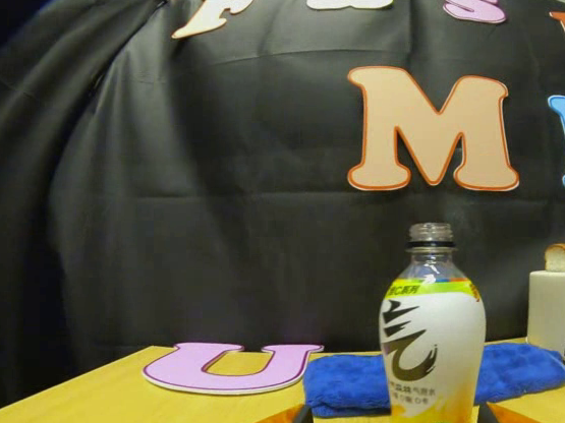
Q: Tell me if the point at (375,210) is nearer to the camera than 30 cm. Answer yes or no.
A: No.
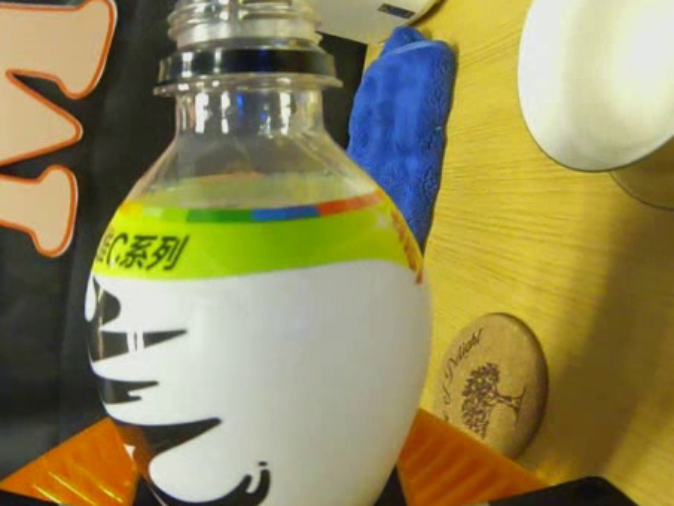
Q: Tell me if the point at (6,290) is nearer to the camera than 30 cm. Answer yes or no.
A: No.
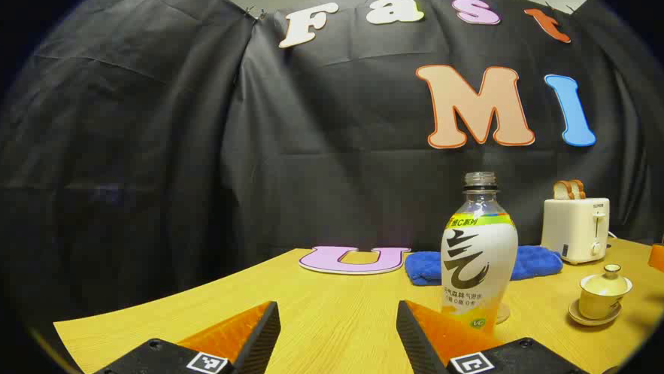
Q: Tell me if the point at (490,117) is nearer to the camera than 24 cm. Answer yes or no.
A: No.
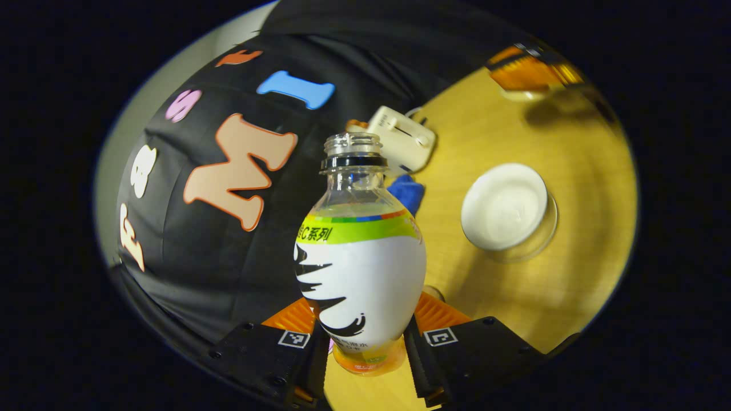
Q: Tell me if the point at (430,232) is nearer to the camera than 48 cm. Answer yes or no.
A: Yes.
